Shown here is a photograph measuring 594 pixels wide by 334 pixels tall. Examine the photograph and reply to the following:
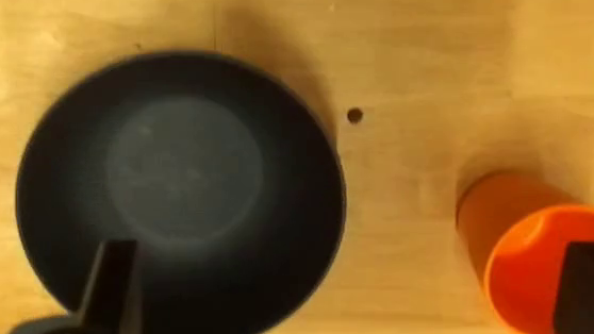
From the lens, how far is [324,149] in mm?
414

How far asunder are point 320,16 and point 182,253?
164 millimetres

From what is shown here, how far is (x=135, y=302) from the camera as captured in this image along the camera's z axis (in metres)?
0.142

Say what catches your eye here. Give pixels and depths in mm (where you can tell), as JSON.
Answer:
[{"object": "orange cup", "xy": [518, 250]}, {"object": "black bowl", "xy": [180, 172], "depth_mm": 462}]

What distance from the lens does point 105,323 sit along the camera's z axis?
4.80 inches

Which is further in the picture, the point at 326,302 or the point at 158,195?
the point at 326,302

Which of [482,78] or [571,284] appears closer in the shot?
[571,284]

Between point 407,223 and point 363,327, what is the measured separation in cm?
7.7

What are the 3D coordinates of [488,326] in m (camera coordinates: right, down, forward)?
(0.121, 0.103, 0.518)

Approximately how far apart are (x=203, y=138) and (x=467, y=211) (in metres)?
0.160

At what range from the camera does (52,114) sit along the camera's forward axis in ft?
1.269

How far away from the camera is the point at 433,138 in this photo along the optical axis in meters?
0.472

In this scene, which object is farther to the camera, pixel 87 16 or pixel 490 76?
pixel 490 76

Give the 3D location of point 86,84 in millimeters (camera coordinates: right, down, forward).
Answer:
(-106, -42, 386)

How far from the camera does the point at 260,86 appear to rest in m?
0.408

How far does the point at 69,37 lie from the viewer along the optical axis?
435mm

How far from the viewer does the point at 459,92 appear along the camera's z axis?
464mm

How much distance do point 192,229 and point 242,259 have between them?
0.118ft
